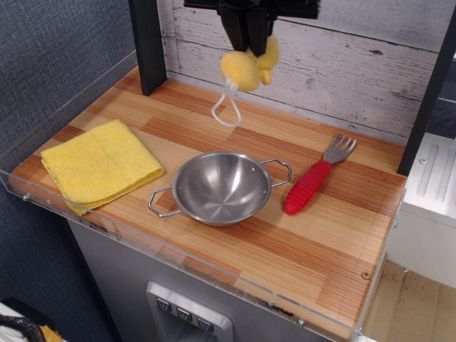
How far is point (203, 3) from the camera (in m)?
0.322
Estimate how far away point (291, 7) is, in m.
0.301
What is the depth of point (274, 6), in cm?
30.5
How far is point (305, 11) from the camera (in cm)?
30.0
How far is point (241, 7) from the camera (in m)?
0.314
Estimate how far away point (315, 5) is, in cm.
29.7
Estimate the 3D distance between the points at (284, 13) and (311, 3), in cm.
2.1
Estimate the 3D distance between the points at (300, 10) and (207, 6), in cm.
7.0
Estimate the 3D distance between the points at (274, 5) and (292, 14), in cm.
1.4
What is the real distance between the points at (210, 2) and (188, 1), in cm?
1.8
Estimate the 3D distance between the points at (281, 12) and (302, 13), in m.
0.015
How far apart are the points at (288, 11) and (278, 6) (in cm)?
0.8
